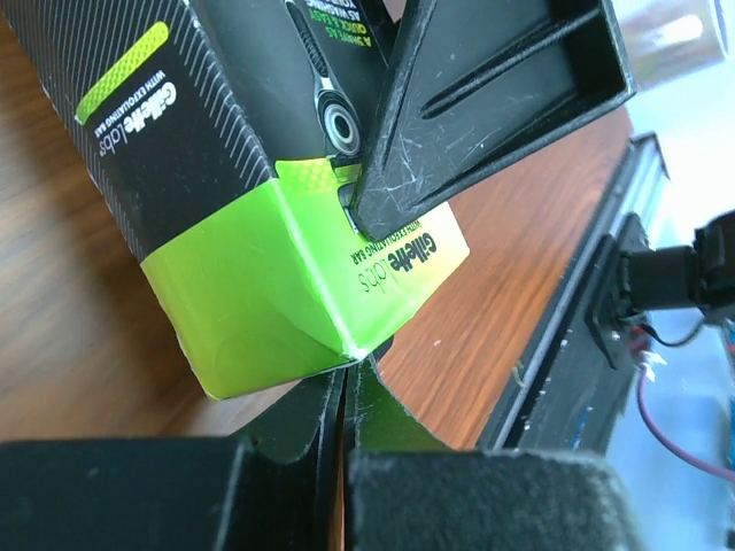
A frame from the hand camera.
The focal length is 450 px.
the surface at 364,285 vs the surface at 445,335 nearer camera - the surface at 364,285
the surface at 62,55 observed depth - 5 inches
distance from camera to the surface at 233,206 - 4 inches
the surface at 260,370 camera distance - 4 inches
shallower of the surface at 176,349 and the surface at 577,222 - the surface at 176,349
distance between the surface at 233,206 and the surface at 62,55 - 3 inches
